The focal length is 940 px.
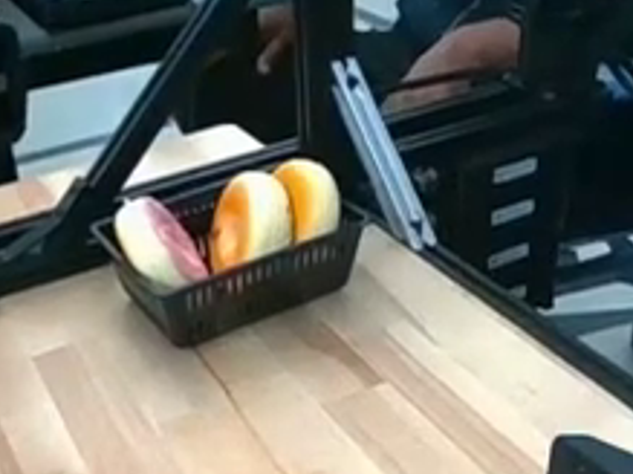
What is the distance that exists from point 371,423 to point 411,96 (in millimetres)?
418

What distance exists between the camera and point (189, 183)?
2.317 ft

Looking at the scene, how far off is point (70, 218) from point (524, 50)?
1.414 feet

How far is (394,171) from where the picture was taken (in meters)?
0.687

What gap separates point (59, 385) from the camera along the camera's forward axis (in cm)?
54.1

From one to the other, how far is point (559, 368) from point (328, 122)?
0.852 ft

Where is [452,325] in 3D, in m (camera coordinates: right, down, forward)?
(0.081, 0.055, 0.588)

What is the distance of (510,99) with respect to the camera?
854mm

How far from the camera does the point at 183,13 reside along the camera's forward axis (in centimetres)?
99.3

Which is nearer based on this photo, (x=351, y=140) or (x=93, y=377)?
(x=93, y=377)

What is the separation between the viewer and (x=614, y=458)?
0.333 feet

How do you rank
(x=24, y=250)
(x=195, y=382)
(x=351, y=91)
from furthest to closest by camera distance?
(x=351, y=91) > (x=24, y=250) > (x=195, y=382)

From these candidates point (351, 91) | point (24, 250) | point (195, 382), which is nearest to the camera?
point (195, 382)

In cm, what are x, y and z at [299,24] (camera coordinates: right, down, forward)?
(-1.5, -14.9, 67.9)

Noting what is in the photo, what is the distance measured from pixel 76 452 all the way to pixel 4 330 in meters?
0.137

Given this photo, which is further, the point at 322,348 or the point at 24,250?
the point at 24,250

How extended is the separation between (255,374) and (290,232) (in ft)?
0.323

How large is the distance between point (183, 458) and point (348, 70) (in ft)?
1.092

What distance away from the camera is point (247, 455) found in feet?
1.609

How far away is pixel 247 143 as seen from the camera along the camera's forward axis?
787mm

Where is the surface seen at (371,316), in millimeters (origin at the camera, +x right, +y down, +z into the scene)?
(32, 51, 600)

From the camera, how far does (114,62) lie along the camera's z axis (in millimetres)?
977
